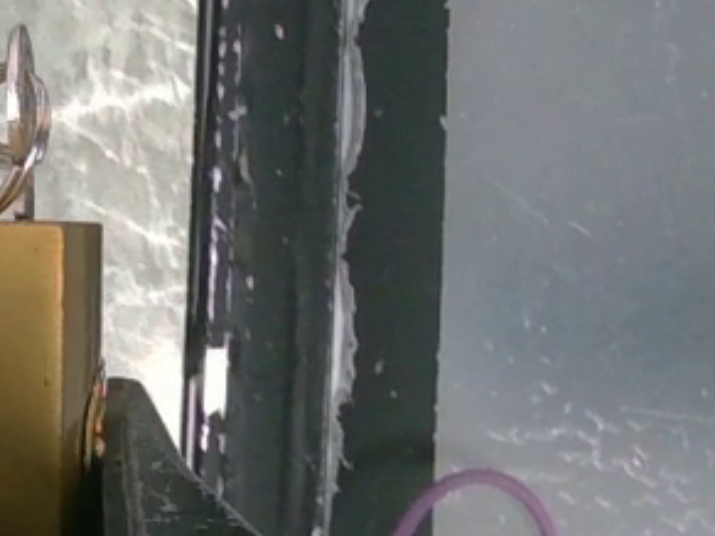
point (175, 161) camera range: 48.4 centimeters
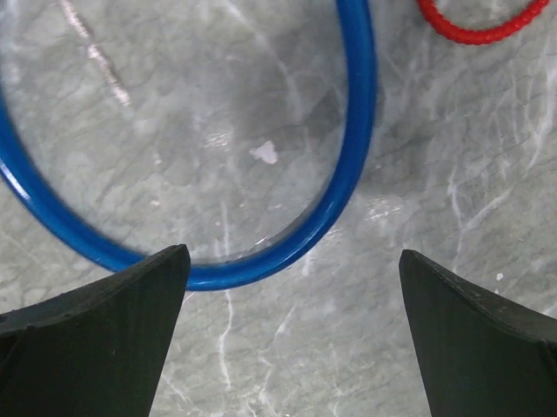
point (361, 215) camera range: 18.3 centimeters
